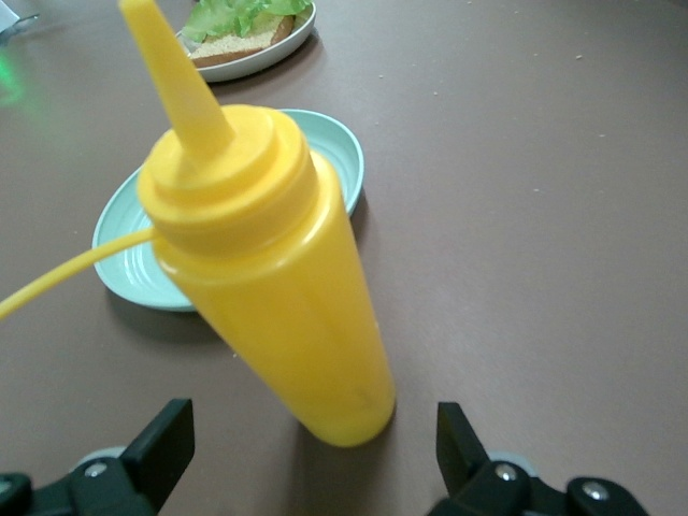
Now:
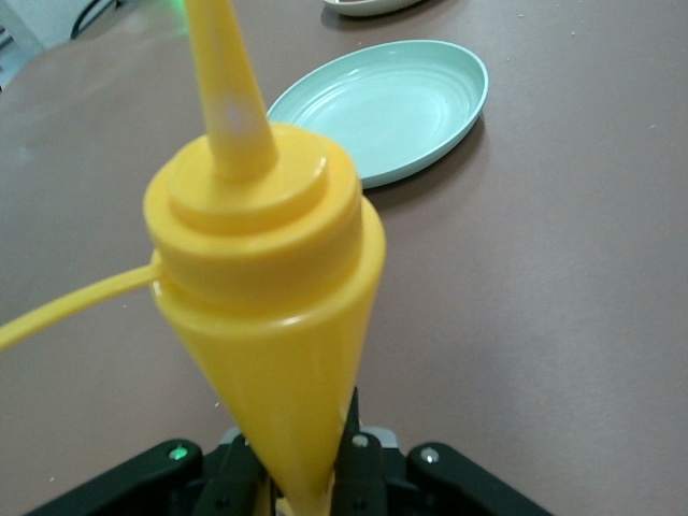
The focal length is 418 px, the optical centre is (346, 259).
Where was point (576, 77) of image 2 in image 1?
[449, 140]
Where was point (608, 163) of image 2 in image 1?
[505, 236]
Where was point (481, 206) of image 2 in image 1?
[382, 305]
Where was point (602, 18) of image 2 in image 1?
[458, 78]
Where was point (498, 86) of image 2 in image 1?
[372, 154]
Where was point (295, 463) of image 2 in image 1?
moved
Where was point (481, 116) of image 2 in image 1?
[362, 192]
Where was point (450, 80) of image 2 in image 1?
[321, 152]
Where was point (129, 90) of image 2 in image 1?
out of view
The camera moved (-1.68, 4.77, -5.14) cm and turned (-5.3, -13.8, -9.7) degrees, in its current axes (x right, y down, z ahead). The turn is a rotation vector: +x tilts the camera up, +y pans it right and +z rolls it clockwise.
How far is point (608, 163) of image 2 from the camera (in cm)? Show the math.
Same point in image 1: (505, 236)
Lens distortion: small
Without the rotation = (505, 236) rotated by (5.3, 13.8, 9.7) degrees = (641, 232)
Disparity in y = 232 - 163 = 69 px
Pixels from centre = 232 - 259 = -27 px
Depth = (focal length * move down - pixels from centre * move ahead) / disparity = (418 * 4.77 - (-27) * (-5.14)) / 69 = (1993.86 - 138.78) / 69 = 1855.08 / 69 = 26.9 cm
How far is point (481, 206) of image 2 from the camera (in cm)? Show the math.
Same point in image 1: (382, 305)
Lens distortion: small
Without the rotation = (382, 305) rotated by (5.3, 13.8, 9.7) degrees = (481, 282)
Disparity in y = 282 - 206 = 76 px
Pixels from centre = 282 - 259 = 23 px
Depth = (focal length * move down - pixels from centre * move ahead) / disparity = (418 * 4.77 - 23 * (-5.14)) / 76 = (1993.86 - (-118.22)) / 76 = 2112.08 / 76 = 27.8 cm
